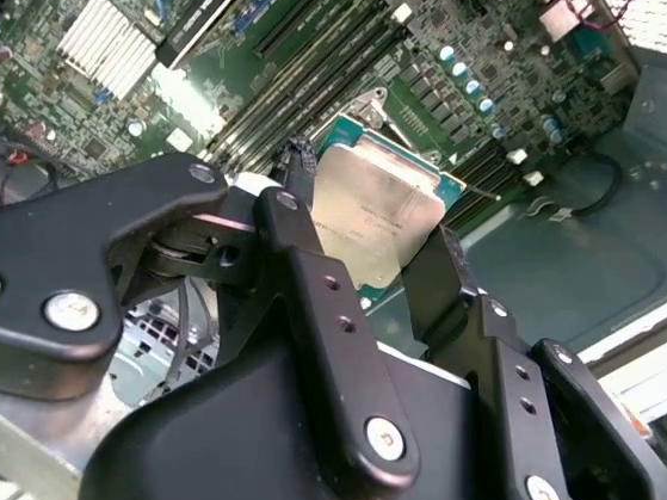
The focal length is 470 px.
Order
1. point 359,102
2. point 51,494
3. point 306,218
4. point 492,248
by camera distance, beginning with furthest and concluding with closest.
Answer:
1. point 492,248
2. point 359,102
3. point 306,218
4. point 51,494

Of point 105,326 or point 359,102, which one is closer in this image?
point 105,326

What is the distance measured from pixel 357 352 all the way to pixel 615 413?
0.216ft

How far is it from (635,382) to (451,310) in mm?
137

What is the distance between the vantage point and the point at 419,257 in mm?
157

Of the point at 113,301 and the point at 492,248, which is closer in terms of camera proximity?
the point at 113,301

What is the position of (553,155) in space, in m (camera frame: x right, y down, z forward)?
(0.147, -0.063, 0.314)

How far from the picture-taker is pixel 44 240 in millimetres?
71

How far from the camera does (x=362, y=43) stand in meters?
0.277

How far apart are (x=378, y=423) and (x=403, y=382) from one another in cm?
2.3

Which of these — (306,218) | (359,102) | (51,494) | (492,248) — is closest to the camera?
(51,494)

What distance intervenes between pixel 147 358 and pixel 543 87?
301 mm

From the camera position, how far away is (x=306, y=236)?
104mm

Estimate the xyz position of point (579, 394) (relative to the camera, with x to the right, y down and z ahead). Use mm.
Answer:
(54, 32, 104)

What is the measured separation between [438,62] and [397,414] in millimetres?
260

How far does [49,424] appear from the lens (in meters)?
0.060

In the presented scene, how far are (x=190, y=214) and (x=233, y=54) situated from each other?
0.217 metres

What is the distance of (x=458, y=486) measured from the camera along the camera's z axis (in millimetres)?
73

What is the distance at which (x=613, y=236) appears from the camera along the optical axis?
0.247 metres

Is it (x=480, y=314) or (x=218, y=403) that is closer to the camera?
(x=218, y=403)

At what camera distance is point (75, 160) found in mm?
317

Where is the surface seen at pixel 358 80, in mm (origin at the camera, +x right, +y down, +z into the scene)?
(15, -103, 286)

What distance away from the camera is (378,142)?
0.466 ft
